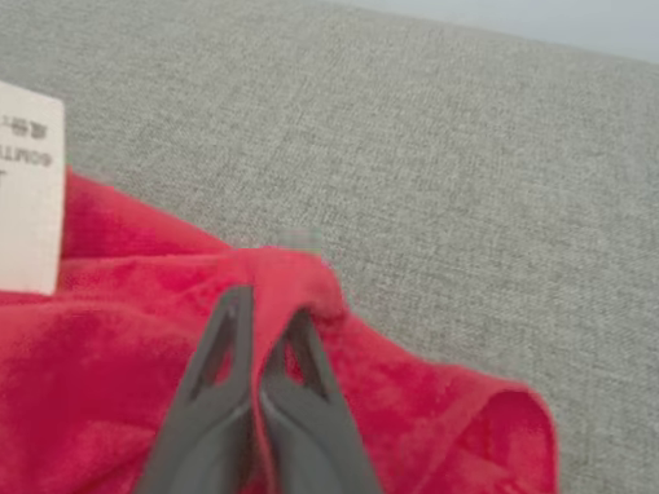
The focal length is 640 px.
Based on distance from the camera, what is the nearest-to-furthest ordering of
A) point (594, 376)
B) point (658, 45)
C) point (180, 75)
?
1. point (594, 376)
2. point (180, 75)
3. point (658, 45)

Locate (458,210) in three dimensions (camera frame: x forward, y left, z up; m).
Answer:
(0.158, -0.031, 0.009)

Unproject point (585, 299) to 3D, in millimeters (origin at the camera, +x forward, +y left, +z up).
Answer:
(141, -55, -11)

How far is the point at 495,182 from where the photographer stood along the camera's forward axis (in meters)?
0.166

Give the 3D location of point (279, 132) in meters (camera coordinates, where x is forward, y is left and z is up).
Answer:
(0.177, 0.014, 0.032)

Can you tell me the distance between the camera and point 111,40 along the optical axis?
20.8 centimetres

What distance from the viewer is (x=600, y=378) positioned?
0.419ft

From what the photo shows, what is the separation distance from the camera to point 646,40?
1.244 feet

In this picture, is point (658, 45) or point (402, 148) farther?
point (658, 45)

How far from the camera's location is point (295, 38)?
8.41 inches

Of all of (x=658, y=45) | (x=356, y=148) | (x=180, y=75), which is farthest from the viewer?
(x=658, y=45)

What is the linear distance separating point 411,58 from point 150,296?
0.123 m

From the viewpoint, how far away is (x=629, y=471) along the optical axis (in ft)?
0.378

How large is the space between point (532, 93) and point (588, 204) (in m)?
0.049

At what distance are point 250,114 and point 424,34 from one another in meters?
0.073

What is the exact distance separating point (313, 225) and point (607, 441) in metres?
0.077

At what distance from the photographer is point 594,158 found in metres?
0.174

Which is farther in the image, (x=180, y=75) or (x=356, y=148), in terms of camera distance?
(x=180, y=75)

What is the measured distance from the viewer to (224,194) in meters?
0.159

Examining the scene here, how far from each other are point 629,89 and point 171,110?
13.6 cm

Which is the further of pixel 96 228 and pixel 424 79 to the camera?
pixel 424 79

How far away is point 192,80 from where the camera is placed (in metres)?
0.193
